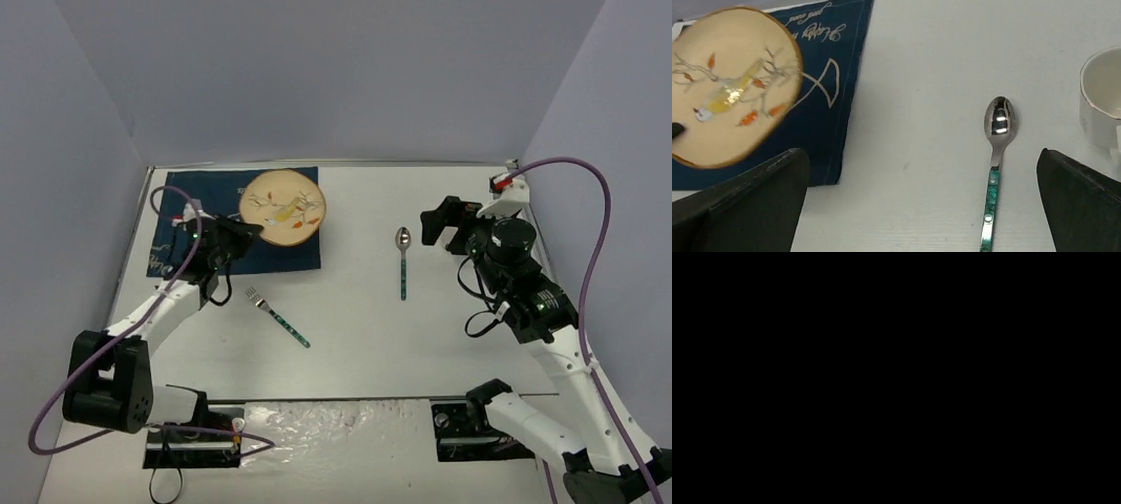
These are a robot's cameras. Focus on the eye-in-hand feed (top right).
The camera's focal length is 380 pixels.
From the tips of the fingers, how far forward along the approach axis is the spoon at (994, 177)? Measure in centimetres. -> Something like 15.5 cm.
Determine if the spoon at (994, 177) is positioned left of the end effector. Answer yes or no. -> no
